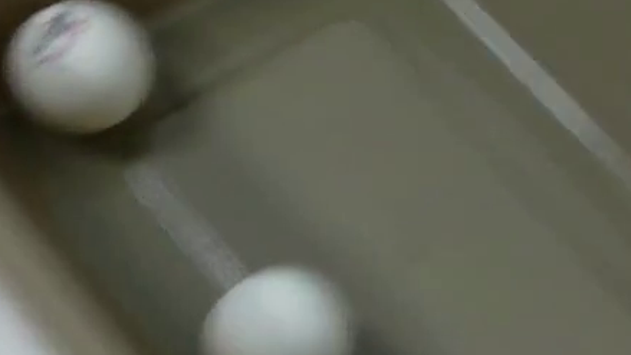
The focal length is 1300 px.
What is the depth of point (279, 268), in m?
0.403
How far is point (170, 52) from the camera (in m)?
0.430
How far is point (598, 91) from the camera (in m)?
0.432
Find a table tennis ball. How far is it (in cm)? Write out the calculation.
Position in the image: (79, 52)
Edge pixels: (16, 98), (145, 34)
Size in pixels = sqrt((145 - 16)^2 + (98 - 34)^2) = 144 px
Actual size: about 4.3 cm
Depth = focal length * actual size / size in pixels = 1300 * 4.3 / 144 = 38.8 cm
